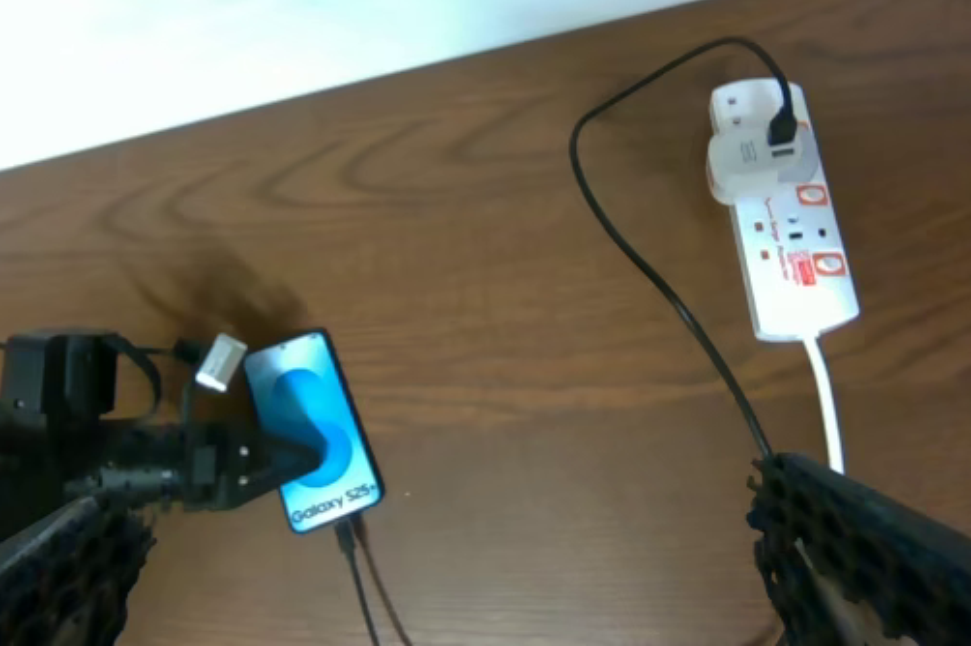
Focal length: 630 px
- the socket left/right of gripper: right
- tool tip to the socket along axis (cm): 36.0
